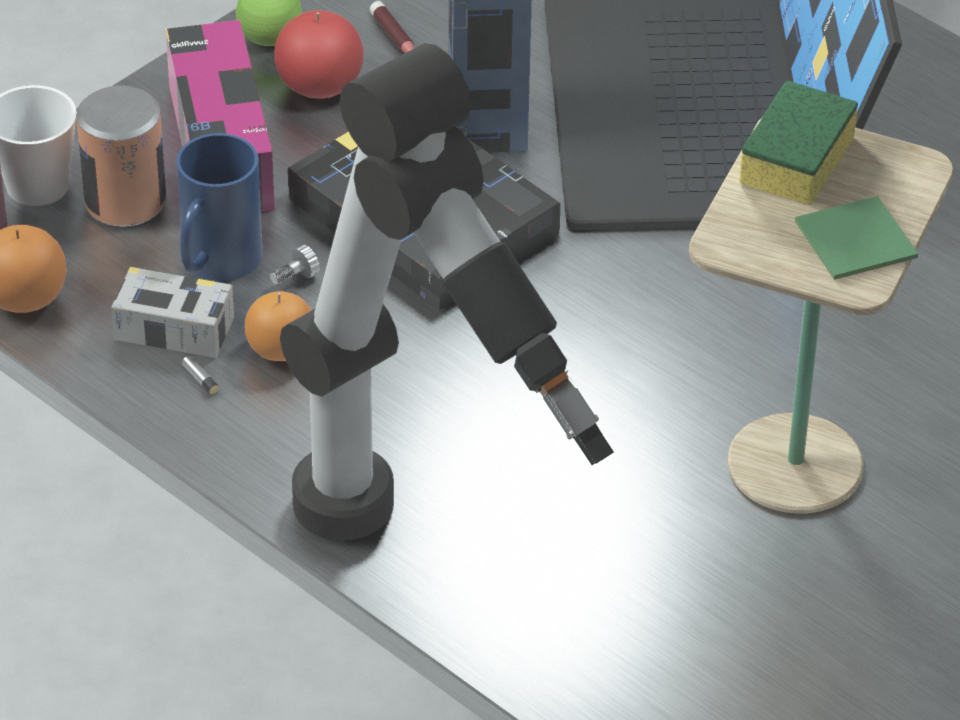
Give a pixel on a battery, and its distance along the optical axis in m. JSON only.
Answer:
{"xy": [200, 375], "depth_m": 2.908}

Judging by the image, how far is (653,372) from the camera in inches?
115.37

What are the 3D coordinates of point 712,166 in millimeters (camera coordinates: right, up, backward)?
(213, 177, -3106)

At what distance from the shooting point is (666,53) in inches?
126.90

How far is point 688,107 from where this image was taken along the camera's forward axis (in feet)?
10.388

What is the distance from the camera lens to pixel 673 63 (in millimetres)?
3213

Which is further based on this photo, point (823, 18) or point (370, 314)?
point (823, 18)

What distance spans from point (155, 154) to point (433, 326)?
0.969 ft

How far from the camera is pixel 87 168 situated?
9.914ft

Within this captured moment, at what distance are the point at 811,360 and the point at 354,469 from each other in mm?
381

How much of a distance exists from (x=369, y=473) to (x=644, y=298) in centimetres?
35.8

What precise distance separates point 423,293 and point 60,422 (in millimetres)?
1195

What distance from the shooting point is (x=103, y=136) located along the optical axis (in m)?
2.982

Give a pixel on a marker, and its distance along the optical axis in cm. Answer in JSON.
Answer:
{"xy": [391, 27], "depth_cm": 324.6}

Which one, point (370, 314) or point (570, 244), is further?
point (570, 244)

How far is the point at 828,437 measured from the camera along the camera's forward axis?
9.399 ft

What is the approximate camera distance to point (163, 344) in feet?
9.647

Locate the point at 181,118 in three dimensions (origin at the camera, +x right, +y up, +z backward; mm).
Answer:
(-273, 221, -3102)

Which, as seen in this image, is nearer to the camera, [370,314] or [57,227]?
[370,314]
